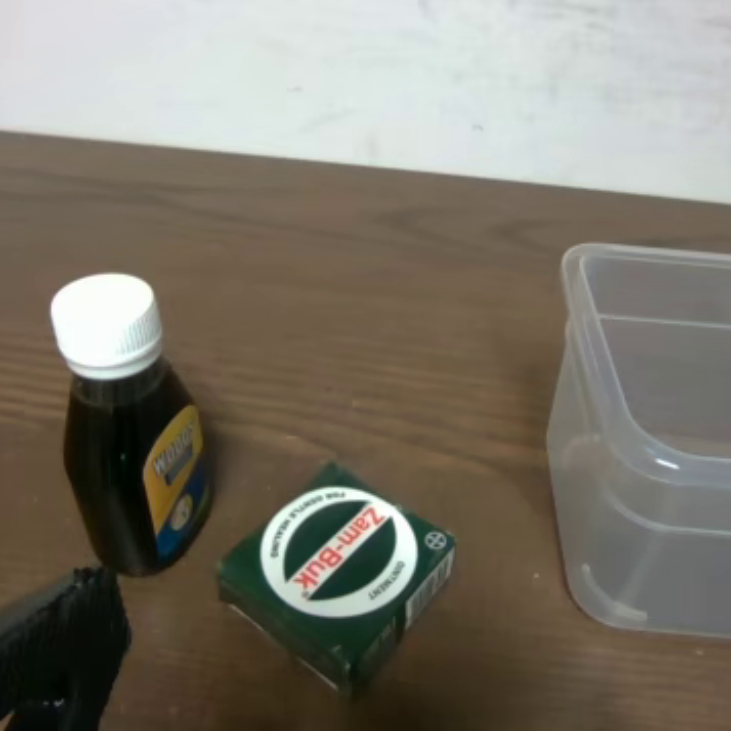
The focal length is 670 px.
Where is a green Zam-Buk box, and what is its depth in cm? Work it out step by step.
Pixel: (332, 576)
Edge pixels: (279, 641), (387, 502)
Apparent size = √((387 - 279)² + (641 - 502)²) = 176 px
True size ≈ 6.2 cm
Depth = focal length · true size / apparent size = 670 · 6.2 / 176 = 23.6 cm
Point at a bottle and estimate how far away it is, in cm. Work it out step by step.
Pixel: (134, 437)
Edge pixels: (67, 435), (195, 410)
Apparent size = √((195 - 67)² + (435 - 410)²) = 130 px
True size ≈ 4.2 cm
Depth = focal length · true size / apparent size = 670 · 4.2 / 130 = 21.6 cm
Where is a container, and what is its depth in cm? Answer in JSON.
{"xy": [725, 342], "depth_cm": 31.0}
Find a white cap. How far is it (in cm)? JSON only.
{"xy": [101, 310], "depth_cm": 20.0}
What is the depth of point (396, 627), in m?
0.229
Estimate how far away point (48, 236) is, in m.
0.448
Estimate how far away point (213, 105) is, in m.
0.558
